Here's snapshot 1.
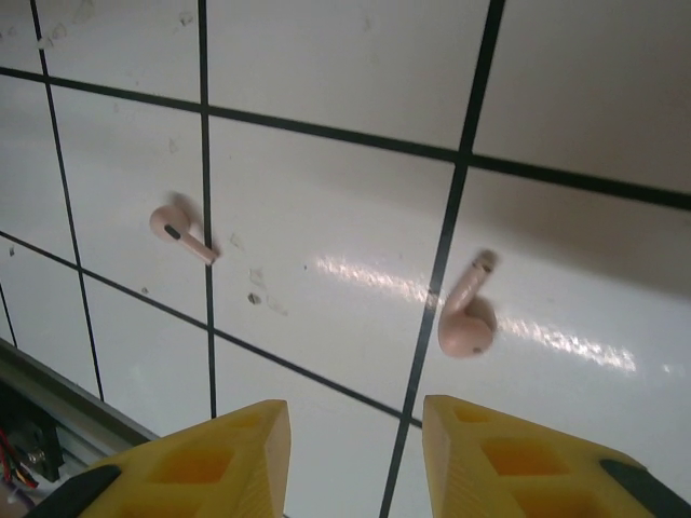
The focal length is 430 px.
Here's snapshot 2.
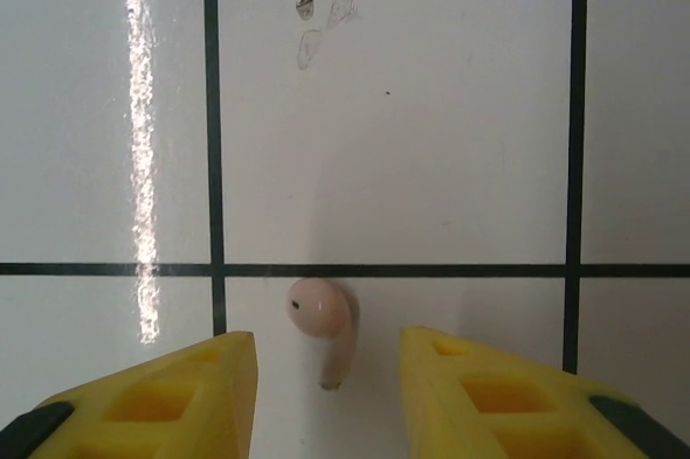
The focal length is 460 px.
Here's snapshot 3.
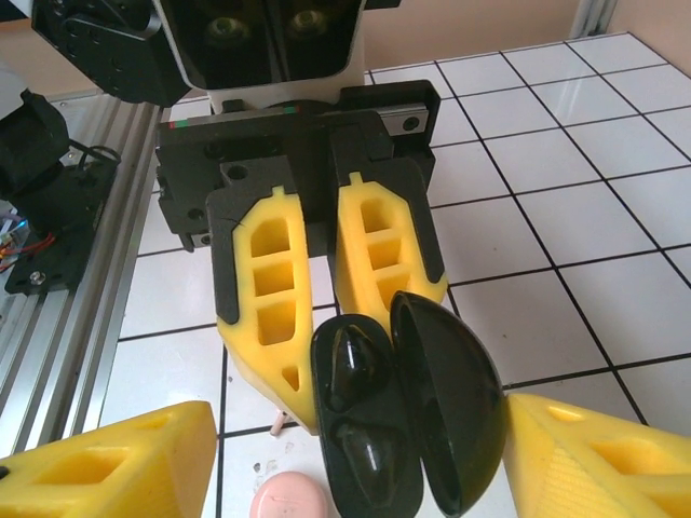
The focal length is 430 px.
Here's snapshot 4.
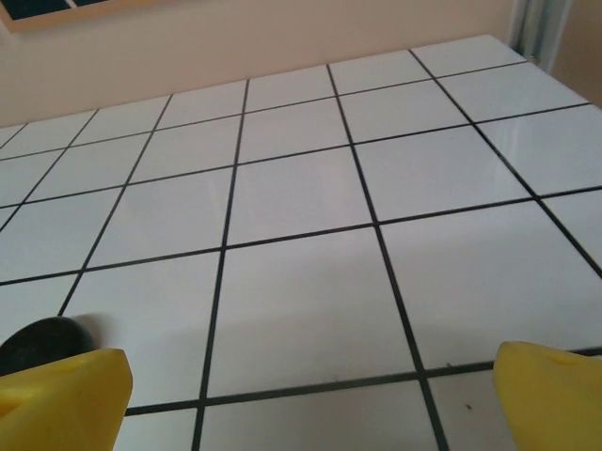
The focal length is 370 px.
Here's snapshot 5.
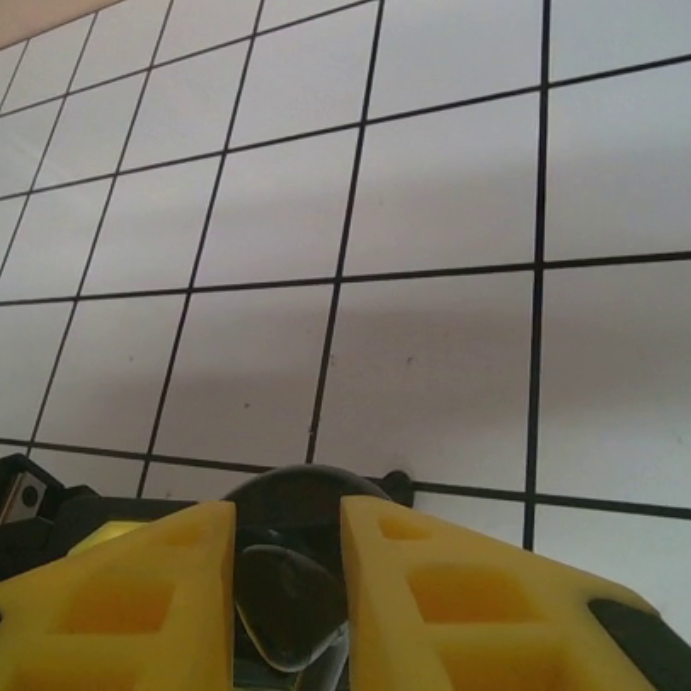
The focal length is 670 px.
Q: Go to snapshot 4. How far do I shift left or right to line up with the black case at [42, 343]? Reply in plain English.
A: Around 132 millimetres to the left.
